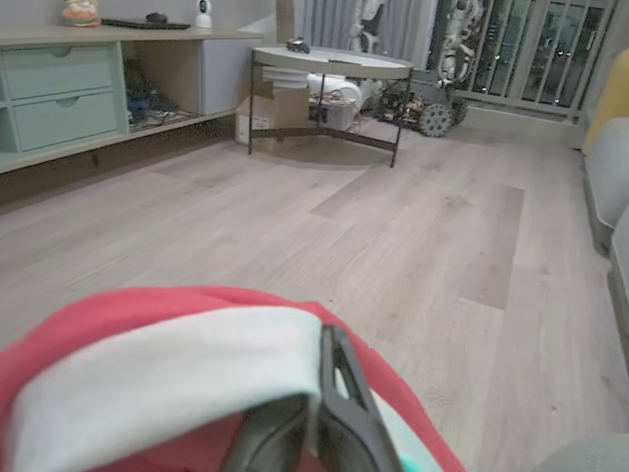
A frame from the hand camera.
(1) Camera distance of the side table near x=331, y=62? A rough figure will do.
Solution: 7 ft
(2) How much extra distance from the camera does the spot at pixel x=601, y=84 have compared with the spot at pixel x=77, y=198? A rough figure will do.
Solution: 5 ft
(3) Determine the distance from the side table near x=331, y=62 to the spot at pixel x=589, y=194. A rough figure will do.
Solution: 4 ft
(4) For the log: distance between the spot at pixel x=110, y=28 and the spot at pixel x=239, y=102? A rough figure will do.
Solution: 2 ft
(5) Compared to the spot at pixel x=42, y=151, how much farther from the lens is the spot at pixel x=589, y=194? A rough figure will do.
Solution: 2 ft
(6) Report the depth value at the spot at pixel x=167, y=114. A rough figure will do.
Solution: 7 ft
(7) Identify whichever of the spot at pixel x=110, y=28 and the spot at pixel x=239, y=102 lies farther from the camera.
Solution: The spot at pixel x=239, y=102
